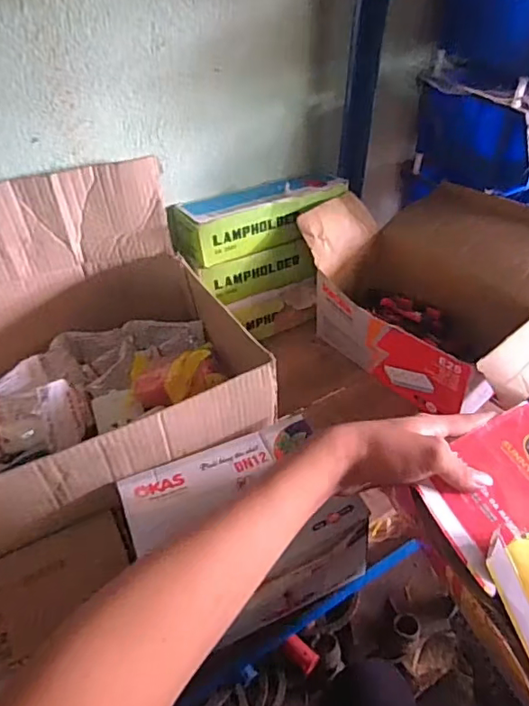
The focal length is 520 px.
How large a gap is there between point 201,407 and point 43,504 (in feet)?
0.530

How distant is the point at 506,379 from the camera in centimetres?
57.8

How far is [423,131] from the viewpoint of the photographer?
815 mm

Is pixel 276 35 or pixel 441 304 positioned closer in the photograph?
pixel 276 35

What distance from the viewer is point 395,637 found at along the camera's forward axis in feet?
3.054

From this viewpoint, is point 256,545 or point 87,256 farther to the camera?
point 87,256

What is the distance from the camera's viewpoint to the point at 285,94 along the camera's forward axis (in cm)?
70.8

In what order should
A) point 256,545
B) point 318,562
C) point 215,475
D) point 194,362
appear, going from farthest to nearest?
point 194,362 > point 215,475 > point 318,562 > point 256,545

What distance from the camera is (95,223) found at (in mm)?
659

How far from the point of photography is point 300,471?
36.3 centimetres

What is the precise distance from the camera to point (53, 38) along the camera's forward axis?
55.3 cm

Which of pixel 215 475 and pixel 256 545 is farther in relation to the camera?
pixel 215 475

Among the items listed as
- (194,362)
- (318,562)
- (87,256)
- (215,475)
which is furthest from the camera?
(87,256)

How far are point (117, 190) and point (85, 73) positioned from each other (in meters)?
0.126

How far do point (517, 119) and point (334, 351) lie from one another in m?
0.399

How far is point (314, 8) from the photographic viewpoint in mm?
656

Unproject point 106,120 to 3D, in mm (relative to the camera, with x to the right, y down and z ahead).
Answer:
(-183, -273, 626)

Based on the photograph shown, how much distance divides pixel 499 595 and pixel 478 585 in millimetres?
15

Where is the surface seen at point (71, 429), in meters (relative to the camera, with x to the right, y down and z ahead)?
(-0.206, 0.083, 0.586)

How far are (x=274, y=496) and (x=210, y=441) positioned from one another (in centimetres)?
20.5

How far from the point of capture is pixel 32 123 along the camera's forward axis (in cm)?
59.1

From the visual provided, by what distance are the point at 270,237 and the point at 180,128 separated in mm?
180

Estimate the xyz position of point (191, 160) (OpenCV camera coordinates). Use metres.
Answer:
(-0.095, -0.257, 0.699)
